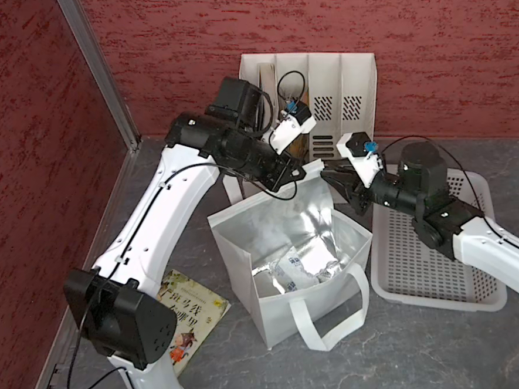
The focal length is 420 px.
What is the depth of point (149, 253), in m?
0.467
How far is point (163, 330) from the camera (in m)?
0.497
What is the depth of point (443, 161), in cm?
62.0
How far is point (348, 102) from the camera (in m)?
1.158
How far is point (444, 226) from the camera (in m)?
0.616
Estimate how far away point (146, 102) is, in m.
1.173
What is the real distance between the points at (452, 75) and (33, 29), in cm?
95.2
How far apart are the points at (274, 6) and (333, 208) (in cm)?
49.4
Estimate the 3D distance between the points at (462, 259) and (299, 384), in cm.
42.6
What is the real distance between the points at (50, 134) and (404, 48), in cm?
81.9
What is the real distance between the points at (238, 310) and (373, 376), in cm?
30.7
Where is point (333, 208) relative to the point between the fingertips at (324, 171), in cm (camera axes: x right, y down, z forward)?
1.7, 6.7, -1.7
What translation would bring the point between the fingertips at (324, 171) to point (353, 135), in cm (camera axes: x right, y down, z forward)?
4.5, -5.6, -10.8
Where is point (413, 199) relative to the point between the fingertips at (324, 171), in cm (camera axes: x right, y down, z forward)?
14.1, 4.6, -10.8
